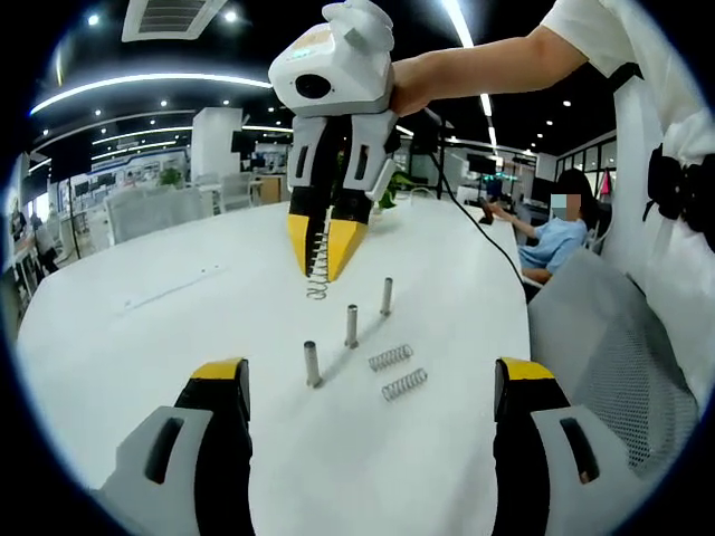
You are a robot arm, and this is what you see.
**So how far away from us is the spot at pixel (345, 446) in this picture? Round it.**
about 16cm

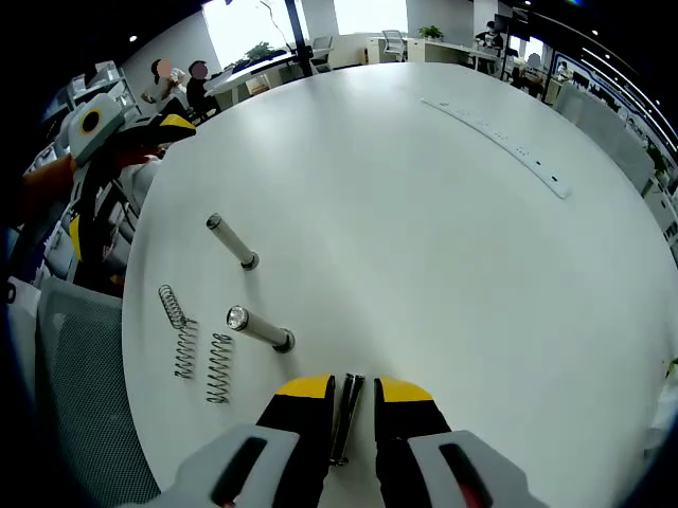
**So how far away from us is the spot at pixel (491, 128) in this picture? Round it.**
about 26cm

